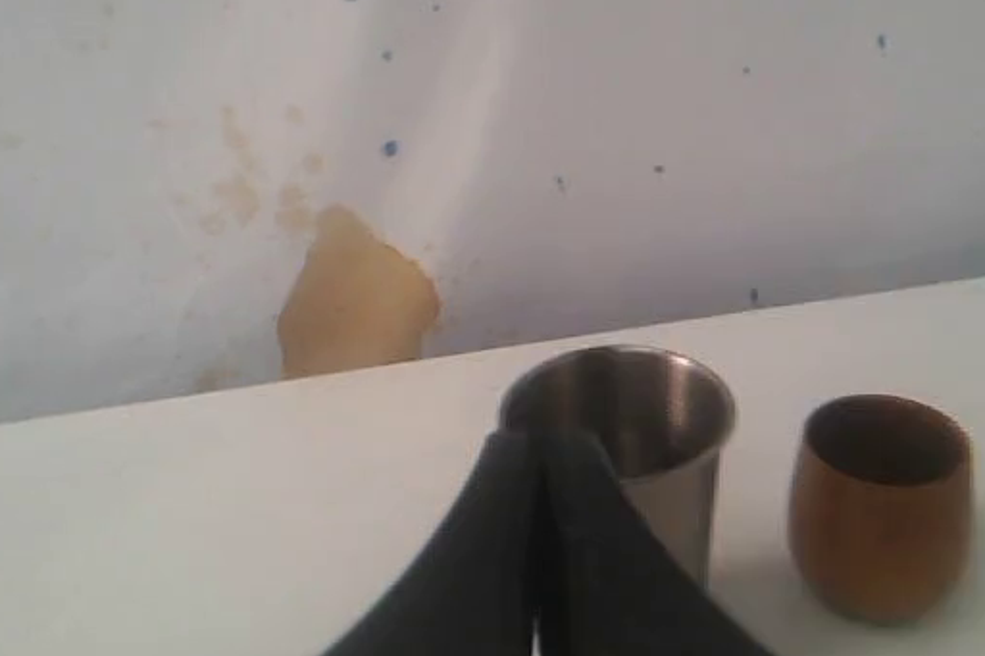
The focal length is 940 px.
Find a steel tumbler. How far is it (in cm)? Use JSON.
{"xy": [653, 435], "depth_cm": 41.6}
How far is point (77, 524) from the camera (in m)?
0.545
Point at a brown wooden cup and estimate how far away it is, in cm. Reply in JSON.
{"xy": [878, 506], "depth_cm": 38.4}
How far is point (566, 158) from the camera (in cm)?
67.3
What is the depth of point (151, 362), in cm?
69.2
